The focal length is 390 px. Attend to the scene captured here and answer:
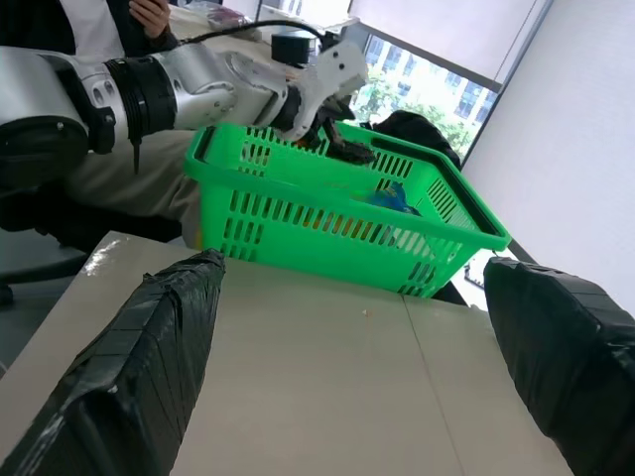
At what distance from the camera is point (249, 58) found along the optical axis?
0.336 meters

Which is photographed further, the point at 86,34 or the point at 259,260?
the point at 86,34

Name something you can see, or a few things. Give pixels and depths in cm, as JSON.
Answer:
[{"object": "seated person", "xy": [110, 24], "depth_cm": 83.8}]

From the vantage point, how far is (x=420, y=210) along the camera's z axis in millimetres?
720

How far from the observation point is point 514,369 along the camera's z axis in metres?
0.086

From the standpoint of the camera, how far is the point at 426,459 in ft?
1.131

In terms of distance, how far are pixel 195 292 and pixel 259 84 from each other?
28.8cm

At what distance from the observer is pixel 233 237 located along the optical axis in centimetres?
45.0

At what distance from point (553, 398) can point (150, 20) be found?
1.023 m

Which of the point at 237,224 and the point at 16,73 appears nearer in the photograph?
the point at 16,73

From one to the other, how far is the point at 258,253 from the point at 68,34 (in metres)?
0.725

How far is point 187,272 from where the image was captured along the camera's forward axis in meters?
0.083

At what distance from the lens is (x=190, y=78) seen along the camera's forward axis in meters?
0.291

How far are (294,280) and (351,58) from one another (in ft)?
0.838

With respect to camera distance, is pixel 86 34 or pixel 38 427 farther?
pixel 86 34

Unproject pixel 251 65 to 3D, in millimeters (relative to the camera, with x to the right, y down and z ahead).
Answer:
(-52, -146, 332)

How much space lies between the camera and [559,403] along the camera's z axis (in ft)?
0.236

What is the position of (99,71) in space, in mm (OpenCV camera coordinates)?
(-142, -111, 258)
